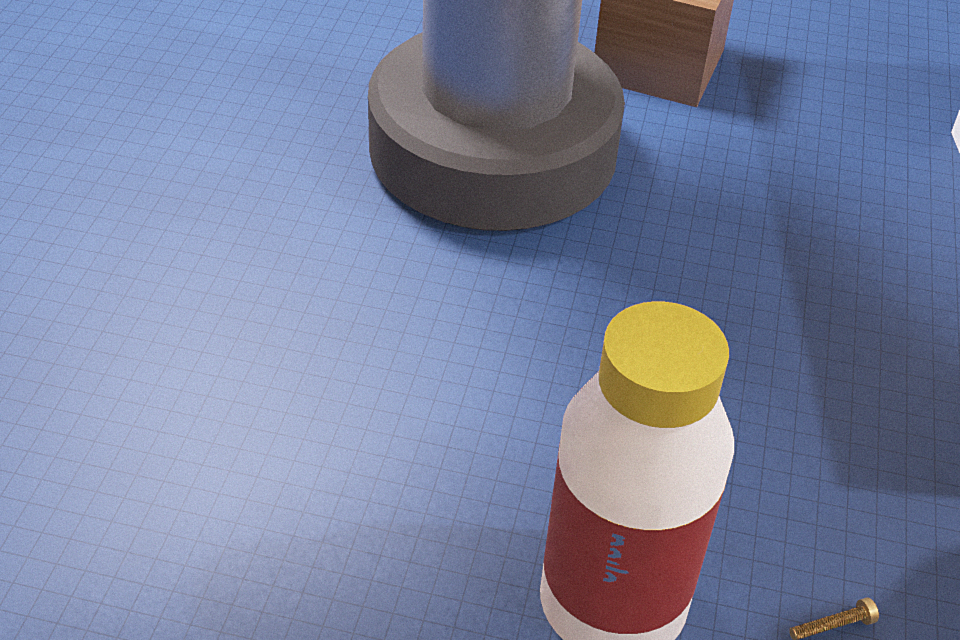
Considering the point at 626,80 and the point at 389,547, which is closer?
the point at 389,547

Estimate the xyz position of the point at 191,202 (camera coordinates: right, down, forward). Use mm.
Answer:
(-112, -46, 507)

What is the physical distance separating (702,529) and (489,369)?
13.1 centimetres

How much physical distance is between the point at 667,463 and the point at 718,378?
0.03 meters

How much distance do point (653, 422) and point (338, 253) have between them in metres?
0.21

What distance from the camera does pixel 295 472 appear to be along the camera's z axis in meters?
0.42

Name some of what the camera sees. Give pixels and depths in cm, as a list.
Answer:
- bottle (638,479): 31.8 cm

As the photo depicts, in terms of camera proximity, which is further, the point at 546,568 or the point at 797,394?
the point at 797,394

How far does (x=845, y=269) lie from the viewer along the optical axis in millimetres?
496

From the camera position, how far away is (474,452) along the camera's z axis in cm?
42.6

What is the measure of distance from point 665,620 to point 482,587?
0.06 m

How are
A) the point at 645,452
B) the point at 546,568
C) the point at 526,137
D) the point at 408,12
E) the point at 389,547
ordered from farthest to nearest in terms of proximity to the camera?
the point at 408,12 > the point at 526,137 > the point at 389,547 > the point at 546,568 > the point at 645,452

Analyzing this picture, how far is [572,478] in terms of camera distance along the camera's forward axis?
33.2 centimetres

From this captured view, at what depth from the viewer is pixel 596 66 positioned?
0.52 m

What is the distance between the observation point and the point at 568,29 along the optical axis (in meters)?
0.47

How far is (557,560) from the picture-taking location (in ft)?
1.18

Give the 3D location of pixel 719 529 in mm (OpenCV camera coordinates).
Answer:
(75, 66, 408)

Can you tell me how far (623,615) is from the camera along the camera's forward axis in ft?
1.17
